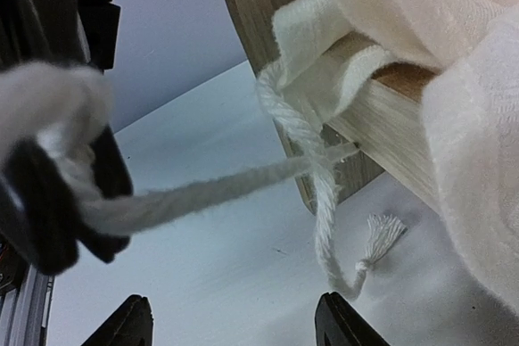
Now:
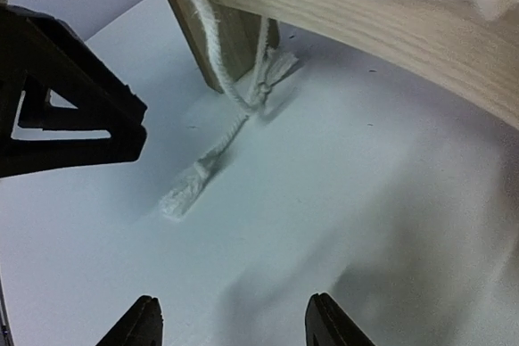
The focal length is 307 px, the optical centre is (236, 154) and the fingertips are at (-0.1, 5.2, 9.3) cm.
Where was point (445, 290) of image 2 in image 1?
out of view
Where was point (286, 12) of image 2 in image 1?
[416, 184]
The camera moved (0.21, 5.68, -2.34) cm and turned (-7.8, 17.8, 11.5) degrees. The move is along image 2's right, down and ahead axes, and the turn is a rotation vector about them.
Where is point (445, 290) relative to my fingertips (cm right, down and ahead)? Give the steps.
Match in image 1: out of view, so can't triangulate
Estimated depth ≈ 10.5 cm
Right of the camera ≈ 9.3 cm
Down from the camera ≈ 6.0 cm
From the fingertips = (right, down, depth) − fingertips = (9.3, 6.0, 10.5) − (-0.1, 5.2, 9.3) = (9.4, 0.8, 1.2) cm
Would closing now pinch that exact spot? no
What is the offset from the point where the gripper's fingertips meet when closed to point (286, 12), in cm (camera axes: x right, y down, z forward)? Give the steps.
Match in image 1: (416, 184)
Lens distortion: too large to triangulate
Estimated depth ≈ 13.4 cm
Right of the camera ≈ 2.4 cm
Down from the camera ≈ -6.8 cm
From the fingertips = (right, down, depth) − fingertips = (2.4, -6.8, 13.4) − (-0.1, 5.2, 9.3) = (2.5, -12.0, 4.1) cm
Would closing now pinch that exact spot? no
